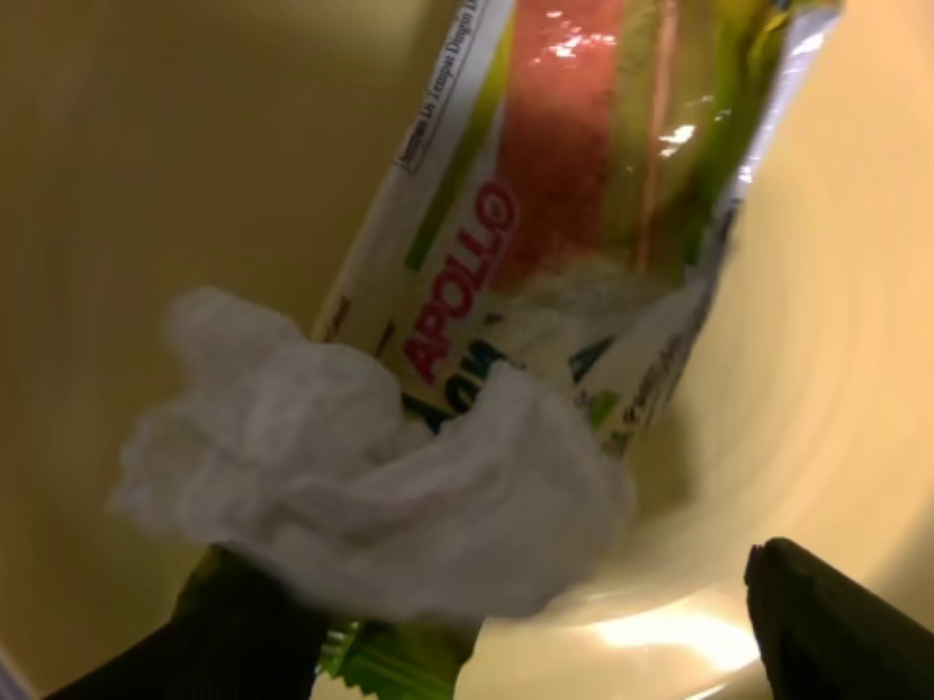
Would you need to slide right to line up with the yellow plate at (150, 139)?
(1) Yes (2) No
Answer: 2
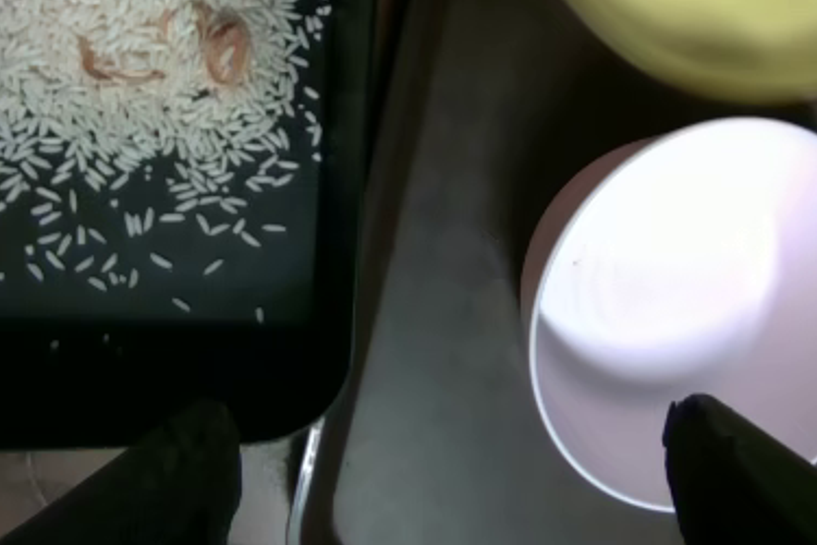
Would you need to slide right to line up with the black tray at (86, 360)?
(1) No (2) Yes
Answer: 1
